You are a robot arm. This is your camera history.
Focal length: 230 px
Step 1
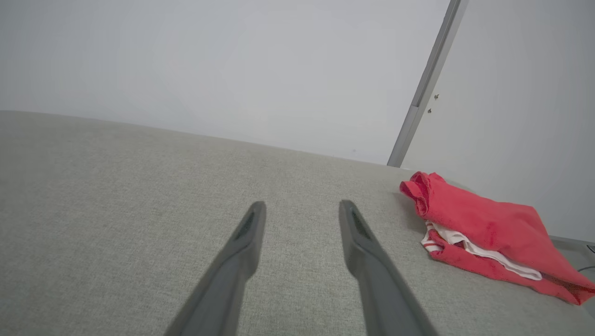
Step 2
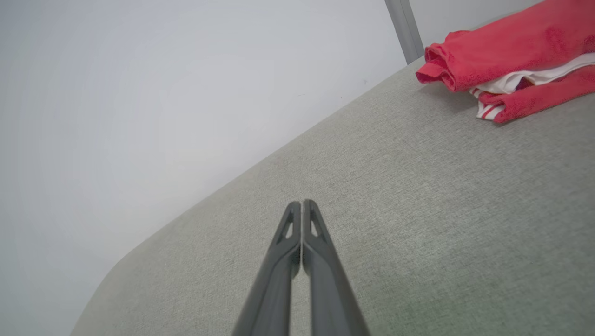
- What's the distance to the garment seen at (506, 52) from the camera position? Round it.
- 0.20 m
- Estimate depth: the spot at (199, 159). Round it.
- 0.55 m
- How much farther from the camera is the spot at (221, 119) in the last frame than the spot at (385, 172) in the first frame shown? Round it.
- 0.11 m
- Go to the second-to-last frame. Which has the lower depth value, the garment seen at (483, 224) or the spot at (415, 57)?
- The garment seen at (483, 224)
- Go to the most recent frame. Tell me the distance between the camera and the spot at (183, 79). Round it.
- 0.48 m
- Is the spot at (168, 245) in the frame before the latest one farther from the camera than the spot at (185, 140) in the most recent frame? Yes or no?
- No
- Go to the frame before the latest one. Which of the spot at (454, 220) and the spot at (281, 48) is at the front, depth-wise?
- The spot at (454, 220)
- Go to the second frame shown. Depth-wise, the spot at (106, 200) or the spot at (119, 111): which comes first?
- The spot at (119, 111)
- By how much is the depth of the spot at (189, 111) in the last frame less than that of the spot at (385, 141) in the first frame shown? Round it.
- 0.13 m
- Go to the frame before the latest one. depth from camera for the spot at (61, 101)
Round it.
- 0.60 m
